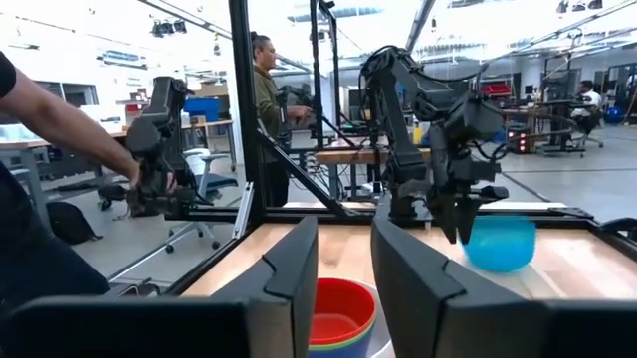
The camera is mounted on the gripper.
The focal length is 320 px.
red bowl pixel - <336, 304>
table position in the image - <348, 157>
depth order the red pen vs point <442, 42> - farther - Not in frame
